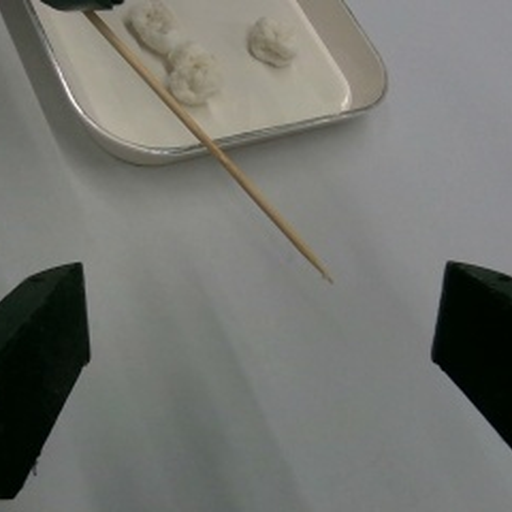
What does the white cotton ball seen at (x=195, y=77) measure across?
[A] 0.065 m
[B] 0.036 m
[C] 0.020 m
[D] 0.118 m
[C] 0.020 m
